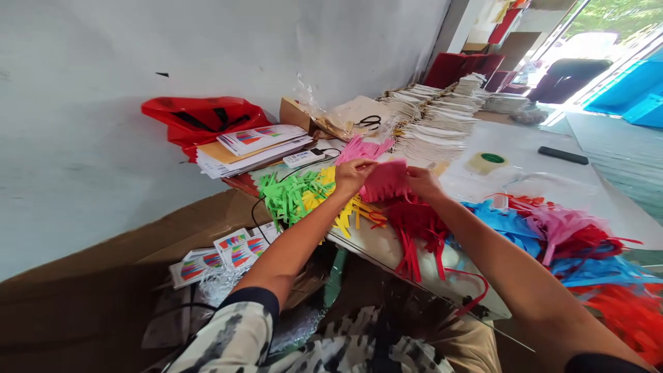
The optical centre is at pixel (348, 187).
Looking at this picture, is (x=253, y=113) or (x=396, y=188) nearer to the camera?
(x=396, y=188)

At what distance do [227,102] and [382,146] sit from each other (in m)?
0.568

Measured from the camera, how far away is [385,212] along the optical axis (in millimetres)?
464

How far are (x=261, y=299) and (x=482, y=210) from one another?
19.74 inches

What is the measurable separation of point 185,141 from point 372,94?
1.354m

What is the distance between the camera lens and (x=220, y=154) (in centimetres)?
52.9

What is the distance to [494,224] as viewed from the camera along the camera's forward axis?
38.5 centimetres

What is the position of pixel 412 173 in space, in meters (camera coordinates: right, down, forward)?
(0.156, -0.046, 0.399)

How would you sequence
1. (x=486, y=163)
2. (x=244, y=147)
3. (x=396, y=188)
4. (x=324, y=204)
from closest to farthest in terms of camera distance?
(x=324, y=204) < (x=396, y=188) < (x=244, y=147) < (x=486, y=163)

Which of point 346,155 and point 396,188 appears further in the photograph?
point 346,155

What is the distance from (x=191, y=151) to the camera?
1.791ft

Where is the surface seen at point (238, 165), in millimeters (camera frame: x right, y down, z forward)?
(-346, -93, 514)

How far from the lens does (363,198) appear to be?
0.467 meters

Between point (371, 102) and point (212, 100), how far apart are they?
66.7 centimetres

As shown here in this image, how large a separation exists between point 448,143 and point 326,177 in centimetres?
46.0

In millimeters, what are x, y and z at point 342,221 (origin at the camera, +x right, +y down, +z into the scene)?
(-14, 117, 429)

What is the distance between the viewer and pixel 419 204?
0.418 m

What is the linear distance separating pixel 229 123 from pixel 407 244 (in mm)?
767

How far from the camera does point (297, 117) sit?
0.624 m

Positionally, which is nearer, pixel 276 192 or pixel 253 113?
pixel 276 192

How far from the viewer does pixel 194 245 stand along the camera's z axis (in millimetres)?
815

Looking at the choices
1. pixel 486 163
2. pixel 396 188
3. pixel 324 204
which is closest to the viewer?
pixel 324 204

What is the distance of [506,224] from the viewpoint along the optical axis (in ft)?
1.274
